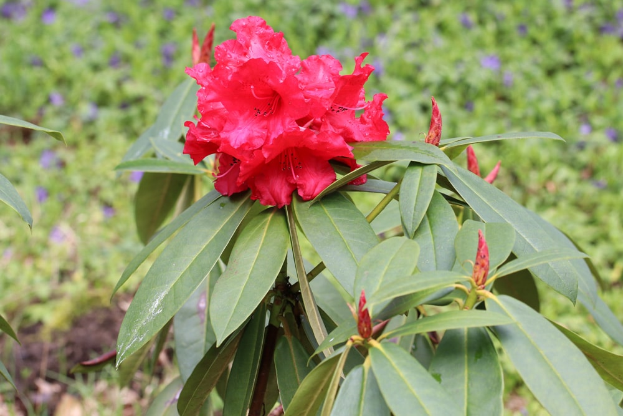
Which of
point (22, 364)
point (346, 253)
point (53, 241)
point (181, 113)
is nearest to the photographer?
point (346, 253)

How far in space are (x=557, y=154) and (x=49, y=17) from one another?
2.76 metres

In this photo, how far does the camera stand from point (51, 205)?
2.61 metres

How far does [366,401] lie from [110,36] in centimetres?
320

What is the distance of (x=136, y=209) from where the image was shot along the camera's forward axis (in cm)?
133

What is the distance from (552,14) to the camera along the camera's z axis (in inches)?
134

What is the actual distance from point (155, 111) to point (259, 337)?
2330mm

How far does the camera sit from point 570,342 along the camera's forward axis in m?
0.59

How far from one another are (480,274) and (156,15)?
3.30 metres

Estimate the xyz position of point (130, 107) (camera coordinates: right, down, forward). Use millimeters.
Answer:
(-887, -491, 3123)

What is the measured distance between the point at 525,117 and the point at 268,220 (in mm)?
2455

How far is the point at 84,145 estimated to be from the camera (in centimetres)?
295

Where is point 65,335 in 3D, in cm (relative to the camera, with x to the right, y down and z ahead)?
(-83, 43, 214)

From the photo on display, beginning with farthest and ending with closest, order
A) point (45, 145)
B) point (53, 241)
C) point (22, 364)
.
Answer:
point (45, 145) → point (53, 241) → point (22, 364)

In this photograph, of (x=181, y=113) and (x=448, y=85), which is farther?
(x=448, y=85)

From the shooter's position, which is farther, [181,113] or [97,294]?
[97,294]

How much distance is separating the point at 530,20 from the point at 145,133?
2708 mm

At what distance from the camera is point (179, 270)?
722mm

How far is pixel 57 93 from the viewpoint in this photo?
10.3 ft

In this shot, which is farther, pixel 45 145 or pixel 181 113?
pixel 45 145

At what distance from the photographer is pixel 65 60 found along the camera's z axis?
3305 millimetres

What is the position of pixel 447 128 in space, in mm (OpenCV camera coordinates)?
(612, -356, 2865)

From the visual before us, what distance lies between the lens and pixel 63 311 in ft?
7.26
